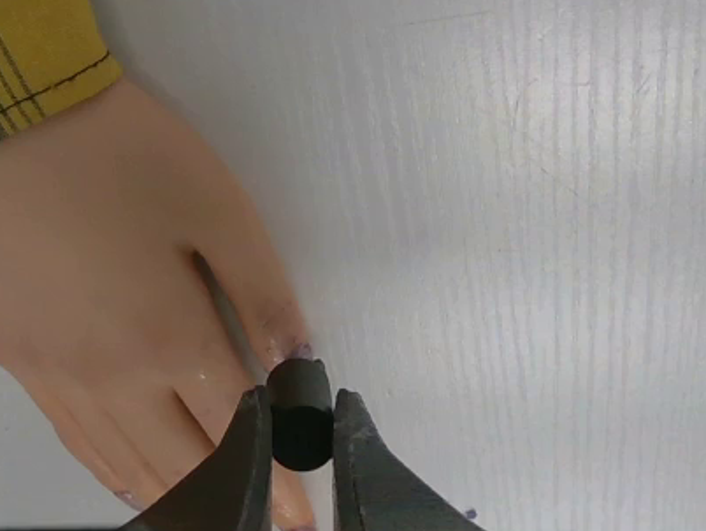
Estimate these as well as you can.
Q: Check whether the distance from the camera to the spot at pixel (324,435) is below 10 inches.
A: Yes
Q: Along the viewing direction, how far away is the spot at pixel (288,213) in inches?
A: 7.5 inches
Q: how far the spot at pixel (324,435) from the spot at pixel (16,113)
Answer in inches.
A: 3.8 inches
Q: Say the depth of the spot at pixel (16,113). Answer in inches.
A: 5.9 inches
Q: From the camera's viewpoint, is the spot at pixel (78,252) closer in than the spot at pixel (647,468)?
A: Yes
